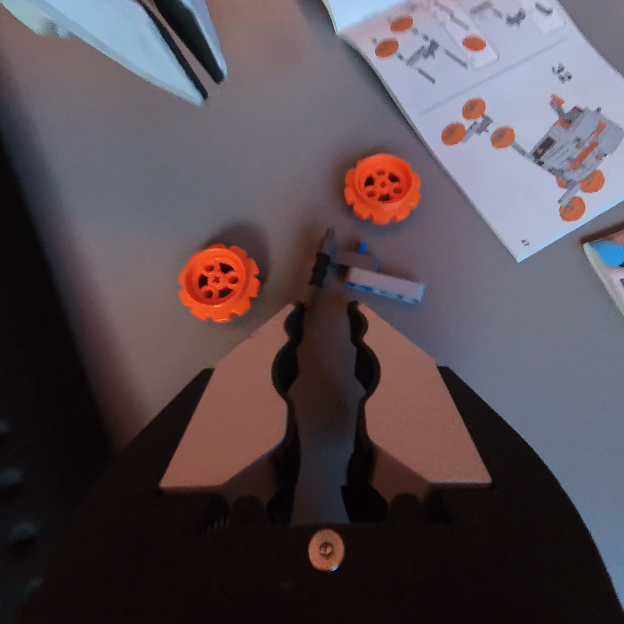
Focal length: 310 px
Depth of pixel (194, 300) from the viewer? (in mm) 152 mm from the camera.
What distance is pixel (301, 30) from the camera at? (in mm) The depth is 217 mm.
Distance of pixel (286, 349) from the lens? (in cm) 10.3 cm.
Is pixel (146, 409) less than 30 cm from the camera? Yes.
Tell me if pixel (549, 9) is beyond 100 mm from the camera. Yes.
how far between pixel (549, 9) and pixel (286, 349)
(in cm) Straight line: 27.0 cm.
